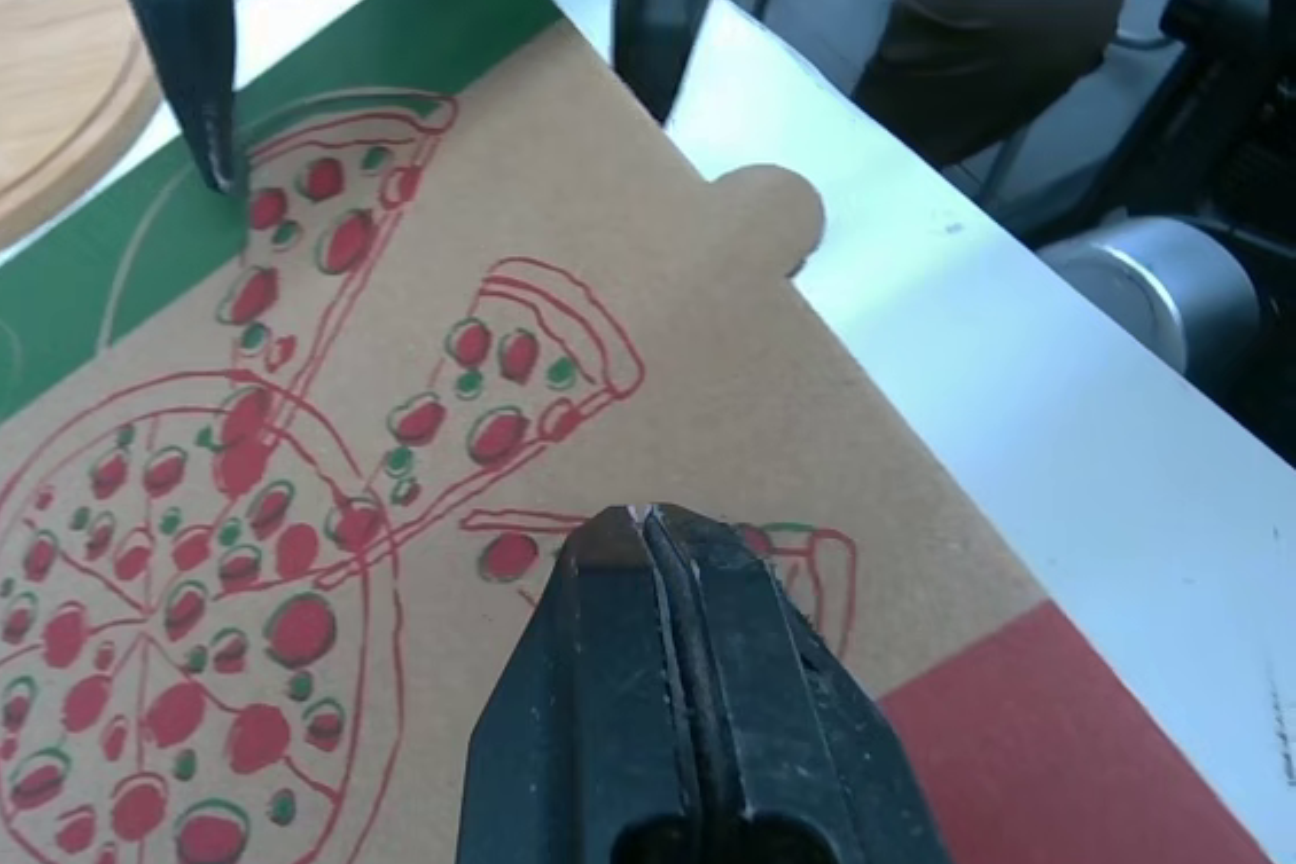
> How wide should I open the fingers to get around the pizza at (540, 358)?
3.7 cm
